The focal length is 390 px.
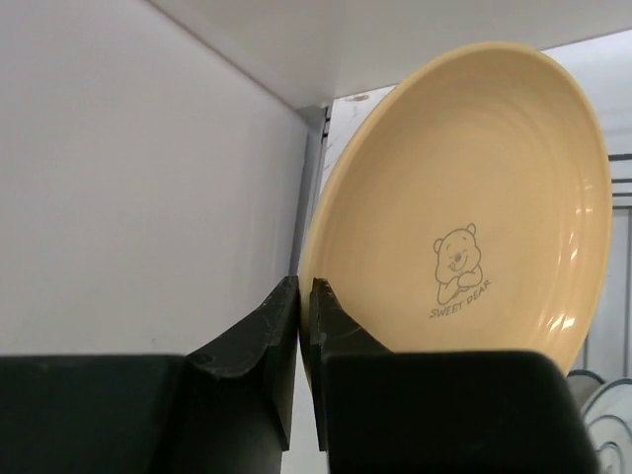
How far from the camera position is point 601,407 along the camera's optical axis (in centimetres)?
28.9

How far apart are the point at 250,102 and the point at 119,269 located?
348 millimetres

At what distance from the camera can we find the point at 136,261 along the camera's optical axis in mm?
501

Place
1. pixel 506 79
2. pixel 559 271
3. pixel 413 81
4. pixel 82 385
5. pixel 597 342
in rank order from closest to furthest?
pixel 82 385
pixel 413 81
pixel 506 79
pixel 559 271
pixel 597 342

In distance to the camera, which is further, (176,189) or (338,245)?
(176,189)

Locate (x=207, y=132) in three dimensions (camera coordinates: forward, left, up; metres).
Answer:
(0.588, 0.169, 0.167)

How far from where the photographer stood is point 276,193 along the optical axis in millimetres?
711

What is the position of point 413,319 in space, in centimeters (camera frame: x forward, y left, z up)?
(20.0, -4.9, -4.0)

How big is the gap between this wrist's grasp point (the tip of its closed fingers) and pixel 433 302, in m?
0.089

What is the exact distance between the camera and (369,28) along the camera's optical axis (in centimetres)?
48.5

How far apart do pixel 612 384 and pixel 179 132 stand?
1.837 feet

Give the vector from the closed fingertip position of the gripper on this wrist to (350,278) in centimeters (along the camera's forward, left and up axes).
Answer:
(2.4, -2.0, 0.0)

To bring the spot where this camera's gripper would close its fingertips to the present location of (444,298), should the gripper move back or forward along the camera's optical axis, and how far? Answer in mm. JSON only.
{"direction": "forward", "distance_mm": 60}

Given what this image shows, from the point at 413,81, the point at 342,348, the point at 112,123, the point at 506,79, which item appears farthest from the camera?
the point at 112,123

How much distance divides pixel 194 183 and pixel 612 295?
1.747 feet

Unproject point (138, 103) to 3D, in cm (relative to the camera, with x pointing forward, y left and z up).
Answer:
(49.9, 23.4, 18.1)

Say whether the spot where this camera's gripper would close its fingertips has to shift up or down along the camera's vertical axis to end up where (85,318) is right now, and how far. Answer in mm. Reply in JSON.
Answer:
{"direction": "down", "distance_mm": 73}

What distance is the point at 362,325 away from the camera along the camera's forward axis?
0.179m

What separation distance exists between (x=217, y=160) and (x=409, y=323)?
0.484 metres

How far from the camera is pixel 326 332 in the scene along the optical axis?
0.090 meters

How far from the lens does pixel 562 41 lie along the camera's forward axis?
17.75 inches

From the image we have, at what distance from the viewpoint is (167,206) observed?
0.535 meters

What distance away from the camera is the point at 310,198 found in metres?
0.673

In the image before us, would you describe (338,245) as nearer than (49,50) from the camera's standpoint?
Yes

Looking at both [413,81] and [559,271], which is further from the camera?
[559,271]

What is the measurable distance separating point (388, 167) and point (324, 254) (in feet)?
0.180

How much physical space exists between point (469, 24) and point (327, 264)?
429 millimetres
